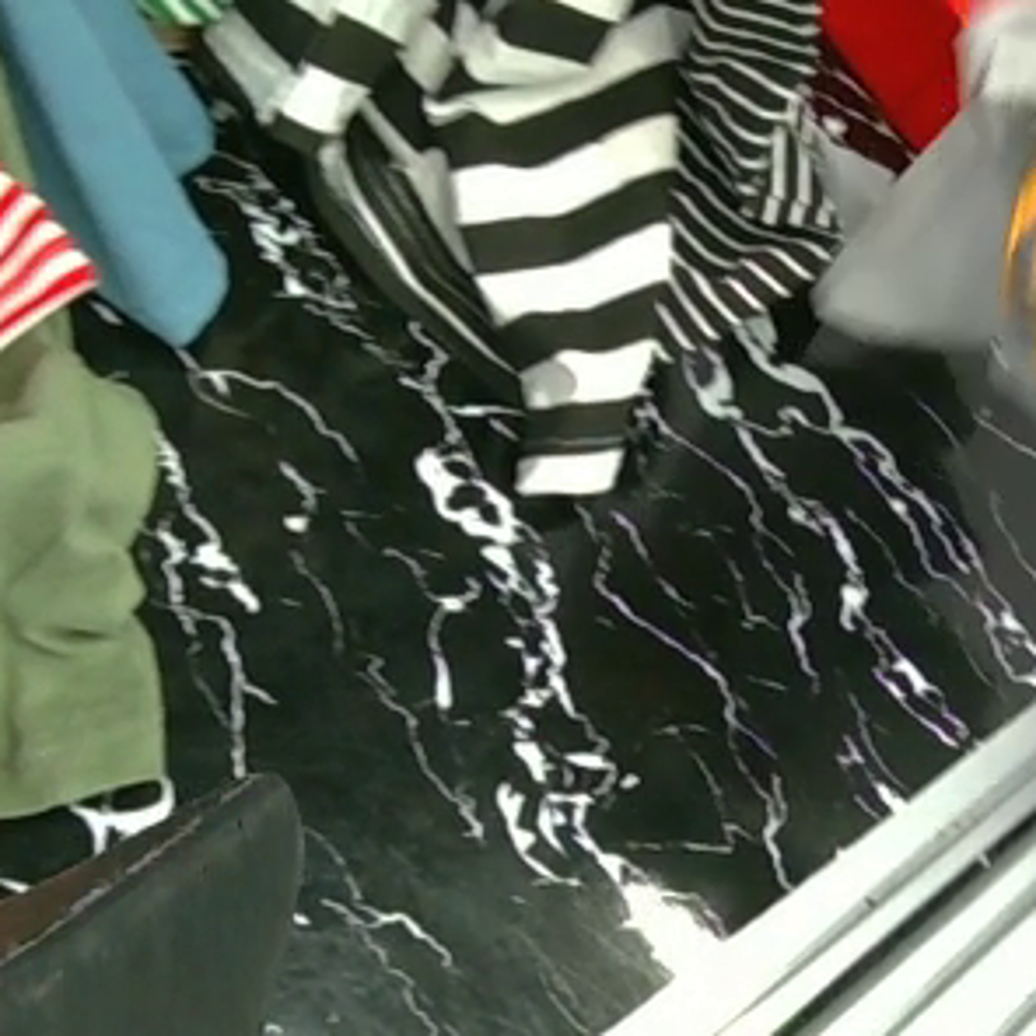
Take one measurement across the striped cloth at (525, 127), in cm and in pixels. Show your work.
Real size ≈ 19.3 cm
Edge pixels: (257, 114), (809, 141)
Size in the image = √((809 − 257)² + (141 − 114)²) = 553 px
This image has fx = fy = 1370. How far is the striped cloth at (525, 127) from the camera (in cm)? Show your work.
Distance from the camera = focal length × real size ÷ size in the image = 1370 × 19.3 ÷ 553 = 47.8 cm
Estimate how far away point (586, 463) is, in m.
0.494
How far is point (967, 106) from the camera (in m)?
0.444
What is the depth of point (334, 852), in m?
0.414
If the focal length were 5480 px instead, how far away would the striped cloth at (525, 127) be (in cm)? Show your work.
Distance from the camera = focal length × real size ÷ size in the image = 5480 × 19.3 ÷ 553 = 191.3 cm
